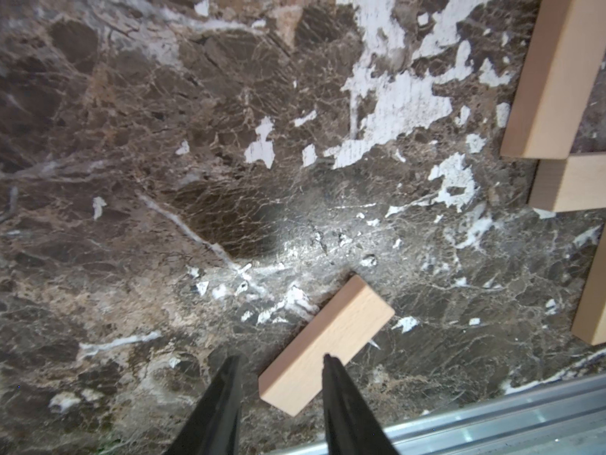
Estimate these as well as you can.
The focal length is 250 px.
The real-world distance between the point at (427, 205) and the point at (575, 80) is approximately 8.3 centimetres.
Relative to the camera, the point at (22, 144) sits at a depth of 9.7 centimetres.
Of the two, the point at (503, 147) and the point at (404, 336), the one nearest the camera is the point at (503, 147).
The distance from the camera to the point at (427, 205) is 15.3 centimetres.
